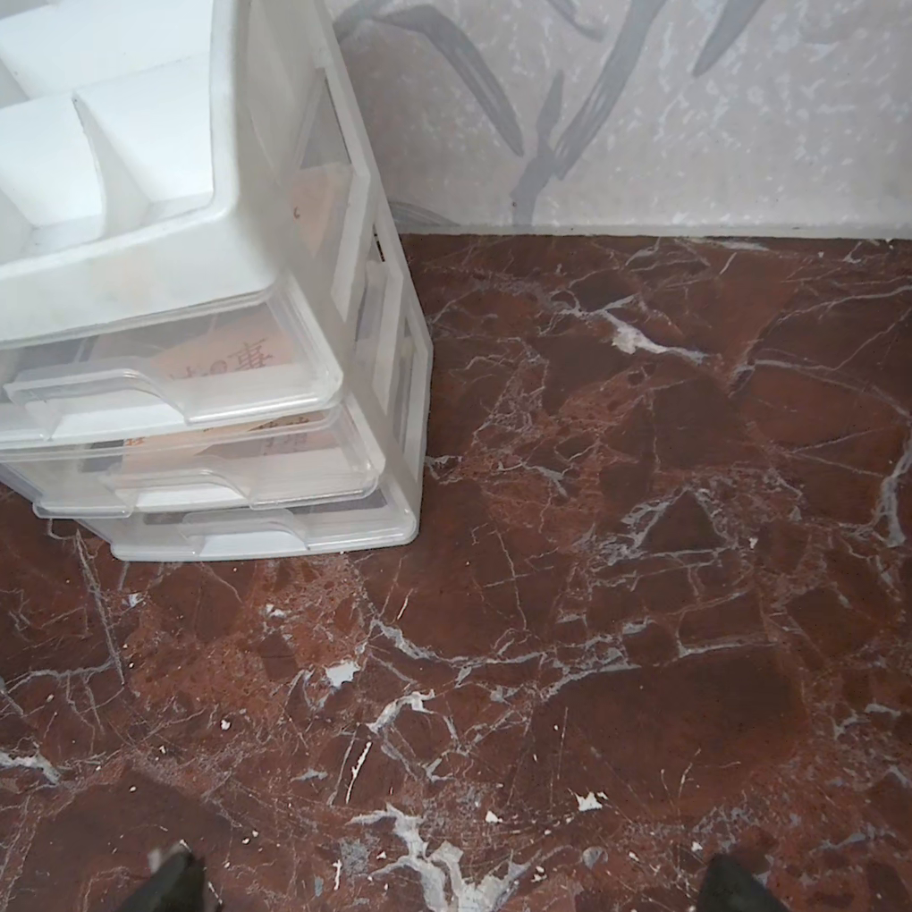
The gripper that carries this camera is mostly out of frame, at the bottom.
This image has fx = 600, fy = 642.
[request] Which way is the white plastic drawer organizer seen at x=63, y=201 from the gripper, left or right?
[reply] Left.
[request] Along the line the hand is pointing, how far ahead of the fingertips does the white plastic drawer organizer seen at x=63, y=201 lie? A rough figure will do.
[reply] Approximately 29 centimetres.
